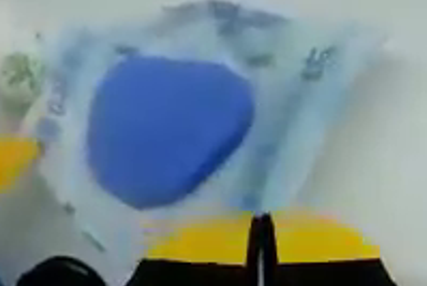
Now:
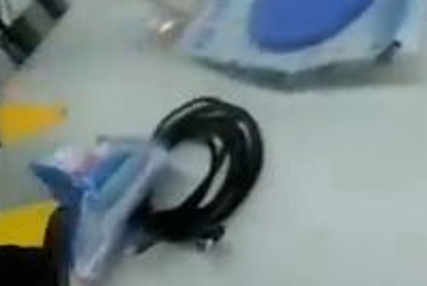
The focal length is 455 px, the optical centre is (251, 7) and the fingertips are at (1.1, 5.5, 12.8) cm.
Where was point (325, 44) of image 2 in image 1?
[182, 205]
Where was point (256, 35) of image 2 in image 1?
[95, 166]
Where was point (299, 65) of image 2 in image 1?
[152, 230]
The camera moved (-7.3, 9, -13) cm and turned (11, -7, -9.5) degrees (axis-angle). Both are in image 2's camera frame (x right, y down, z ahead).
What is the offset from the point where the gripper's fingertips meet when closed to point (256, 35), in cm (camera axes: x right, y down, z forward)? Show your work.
In image 1: (95, 166)
Lens distortion: large, but it has little effect on this depth
With the camera's turn undone = (95, 166) rotated by (-11, 7, 9.5) degrees = (112, 238)
Disparity in y = 238 − 35 = 203 px
Pixels from centre = 238 − 7 = 231 px
Depth = (focal length × move down − pixels from centre × move ahead) / disparity = (455 × 9 − 231 × (-13)) / 203 = (4095 − (-3003)) / 203 = 7098 / 203 = 35.0 cm
Right of the camera = (x − centre x) × depth / focal length = (256 − 251) × 35.0 / 455 = 0.4 cm
Down from the camera = (y − centre y) × depth / focal length = (35 − 7) × 35.0 / 455 = 2.2 cm
Offset = (right, down, depth) − fingertips = (0.4, 2.2, 35.0) − (1.1, 5.5, 12.8) = (-0.7, -3.3, 22.2) cm
Would the fingertips close on that exact spot? no
